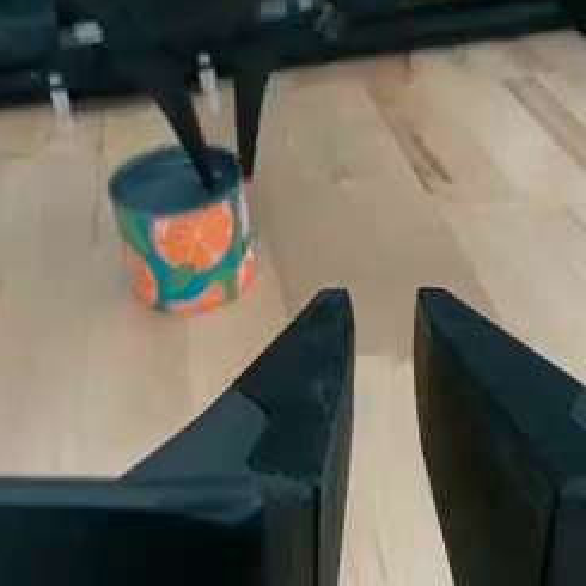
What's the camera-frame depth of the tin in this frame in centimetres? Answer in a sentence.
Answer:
The distance from the camera to the tin is 34.5 centimeters.
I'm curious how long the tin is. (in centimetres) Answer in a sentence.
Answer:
Measured along its longest side, the tin is about 8.2 centimeters.
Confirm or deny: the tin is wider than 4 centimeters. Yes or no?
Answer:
Yes.
